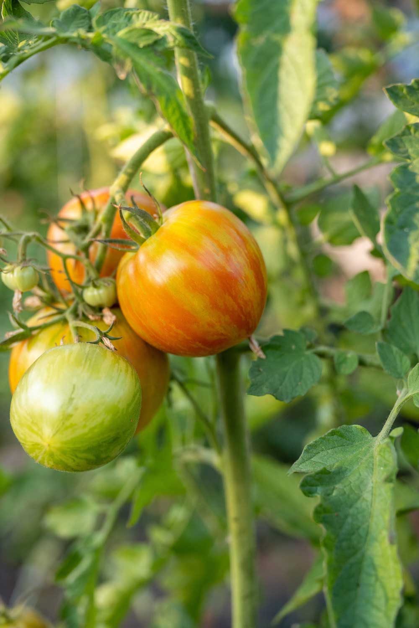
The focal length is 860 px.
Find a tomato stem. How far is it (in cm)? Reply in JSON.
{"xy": [123, 188], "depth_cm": 42.7}
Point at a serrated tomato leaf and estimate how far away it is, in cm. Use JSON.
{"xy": [160, 90], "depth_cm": 35.6}
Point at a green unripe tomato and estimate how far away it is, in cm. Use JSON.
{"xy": [76, 407], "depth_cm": 37.5}
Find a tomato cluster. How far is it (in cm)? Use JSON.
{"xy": [148, 325], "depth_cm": 40.9}
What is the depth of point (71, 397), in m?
0.376
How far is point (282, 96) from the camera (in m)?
0.392
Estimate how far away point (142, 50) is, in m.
0.360
